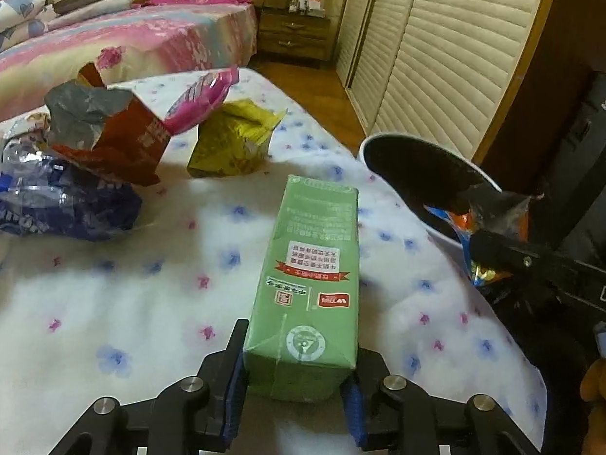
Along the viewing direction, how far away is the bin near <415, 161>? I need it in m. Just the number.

0.368

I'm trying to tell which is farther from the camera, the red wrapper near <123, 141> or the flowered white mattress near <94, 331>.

red wrapper

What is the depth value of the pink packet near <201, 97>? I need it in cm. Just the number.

16.3

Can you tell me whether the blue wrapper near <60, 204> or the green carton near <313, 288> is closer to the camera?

green carton

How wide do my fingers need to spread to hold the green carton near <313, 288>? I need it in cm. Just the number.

3.2

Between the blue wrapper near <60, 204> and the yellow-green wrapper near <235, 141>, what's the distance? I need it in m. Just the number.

0.115

